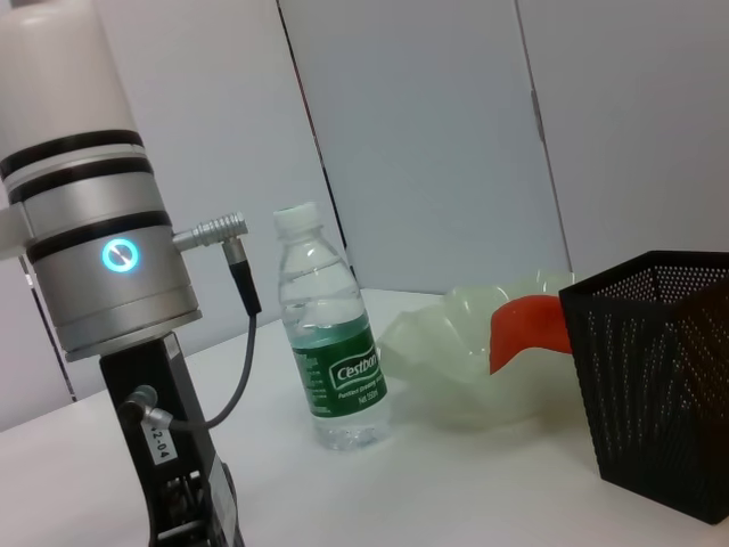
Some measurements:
From one end to the other, the bottle seen at 332,343 is roughly 0.176 m.
The bottle seen at 332,343 measures 0.058 m across.
The bottle seen at 332,343 and the orange seen at 526,326 are 0.134 m apart.
Seen from the camera, the bottle seen at 332,343 lies at a depth of 0.476 m.
